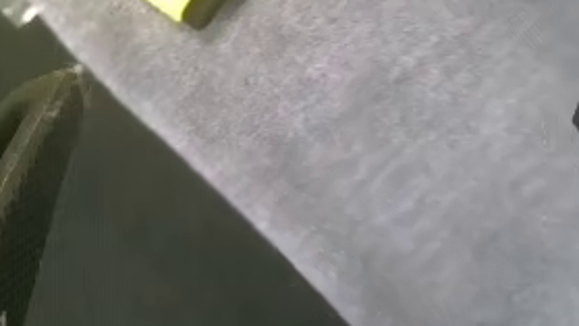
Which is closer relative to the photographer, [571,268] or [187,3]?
[187,3]

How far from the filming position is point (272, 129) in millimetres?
265

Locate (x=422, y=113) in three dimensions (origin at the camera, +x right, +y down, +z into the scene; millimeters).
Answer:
(52, -20, 264)

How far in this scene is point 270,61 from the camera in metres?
0.260

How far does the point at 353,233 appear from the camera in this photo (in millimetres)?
276

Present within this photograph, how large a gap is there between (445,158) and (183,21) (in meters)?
0.115

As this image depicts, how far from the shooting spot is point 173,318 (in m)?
0.291

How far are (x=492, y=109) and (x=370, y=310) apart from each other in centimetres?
9.6

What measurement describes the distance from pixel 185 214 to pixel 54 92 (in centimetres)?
17.1

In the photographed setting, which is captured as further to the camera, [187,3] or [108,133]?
[108,133]

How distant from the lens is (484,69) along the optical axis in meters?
0.260

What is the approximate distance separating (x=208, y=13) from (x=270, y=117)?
0.155 feet

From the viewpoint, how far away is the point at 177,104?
26.2 cm

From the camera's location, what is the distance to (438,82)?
26.1 cm

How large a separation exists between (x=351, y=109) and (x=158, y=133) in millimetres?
77

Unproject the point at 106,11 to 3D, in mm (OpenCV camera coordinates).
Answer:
(-70, -58, 254)

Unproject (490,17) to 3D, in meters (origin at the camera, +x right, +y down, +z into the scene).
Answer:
(0.076, -0.055, 0.255)

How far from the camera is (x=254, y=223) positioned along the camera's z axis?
276 millimetres

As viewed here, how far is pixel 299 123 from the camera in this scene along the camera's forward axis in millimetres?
265

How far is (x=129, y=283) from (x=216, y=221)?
4.7 centimetres
